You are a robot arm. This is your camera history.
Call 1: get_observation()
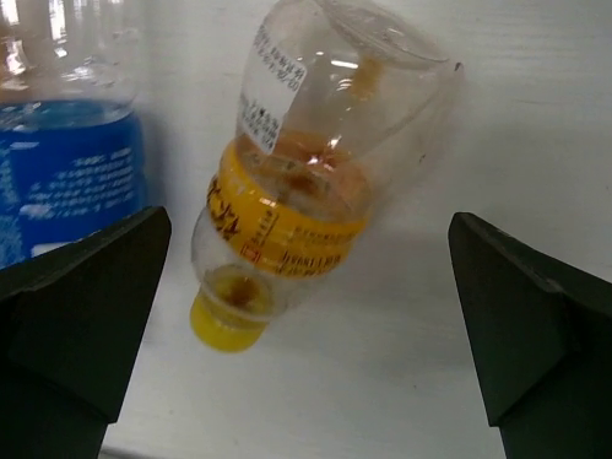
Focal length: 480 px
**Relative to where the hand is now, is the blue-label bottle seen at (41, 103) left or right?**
Left

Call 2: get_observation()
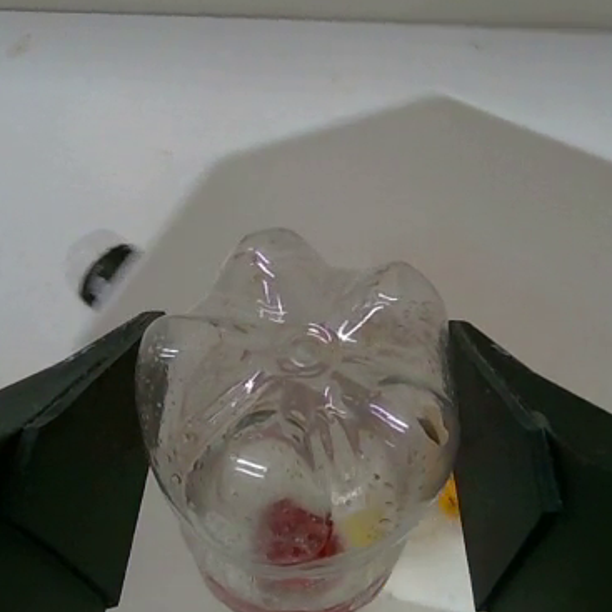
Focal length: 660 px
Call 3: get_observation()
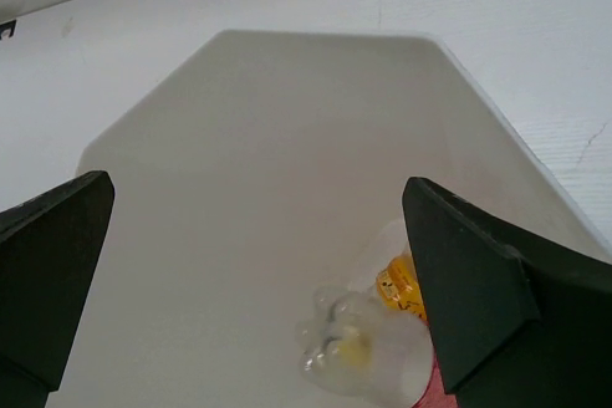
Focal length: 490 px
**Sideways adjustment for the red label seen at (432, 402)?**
12.5 cm to the right

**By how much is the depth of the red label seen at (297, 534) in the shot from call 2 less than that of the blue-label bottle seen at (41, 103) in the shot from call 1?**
7.3 cm

